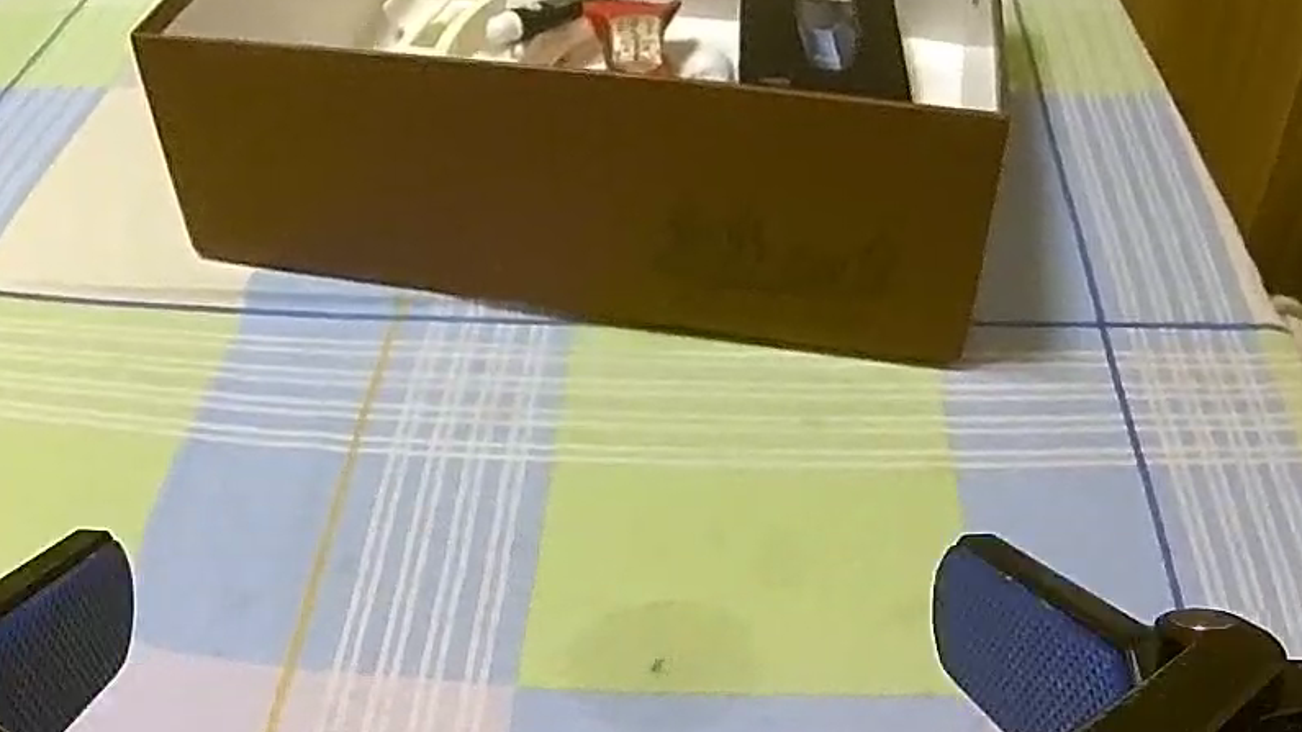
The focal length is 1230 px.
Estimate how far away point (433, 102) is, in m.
0.456
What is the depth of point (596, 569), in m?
0.412
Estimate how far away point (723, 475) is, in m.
0.440
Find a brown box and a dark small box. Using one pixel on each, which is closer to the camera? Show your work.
Brown box: pixel (760, 215), depth ~ 44.9 cm
Dark small box: pixel (814, 30), depth ~ 57.9 cm
Depths: 44.9 < 57.9
Answer: brown box
